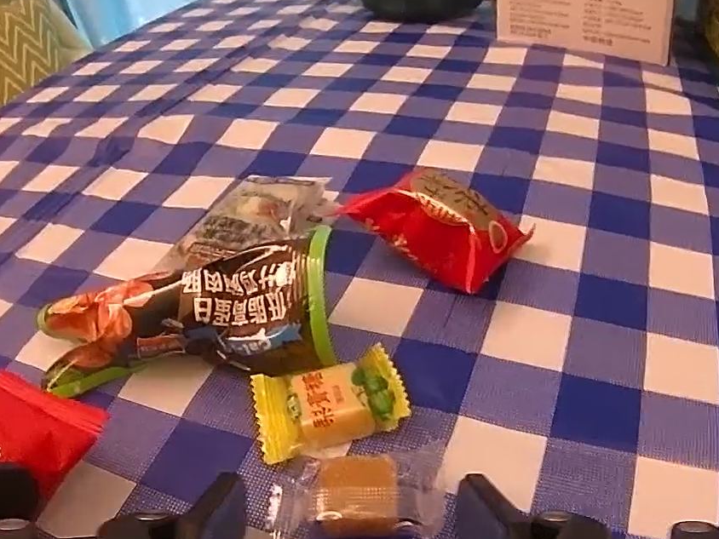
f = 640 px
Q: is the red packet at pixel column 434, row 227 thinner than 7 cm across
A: Yep
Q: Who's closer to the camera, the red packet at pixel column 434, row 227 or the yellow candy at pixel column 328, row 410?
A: yellow candy
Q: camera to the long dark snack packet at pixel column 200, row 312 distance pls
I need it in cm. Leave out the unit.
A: 19.7
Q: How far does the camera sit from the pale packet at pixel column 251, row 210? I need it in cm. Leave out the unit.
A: 24.8
